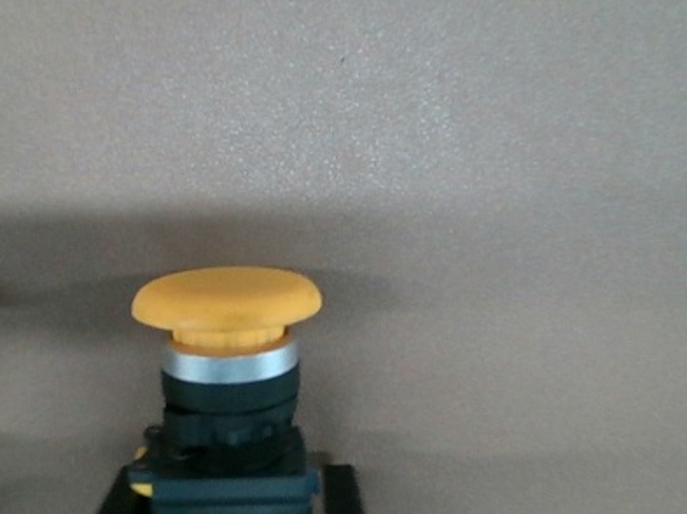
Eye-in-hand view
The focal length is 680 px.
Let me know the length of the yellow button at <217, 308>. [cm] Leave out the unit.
4.0
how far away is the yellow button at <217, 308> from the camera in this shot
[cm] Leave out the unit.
13.8
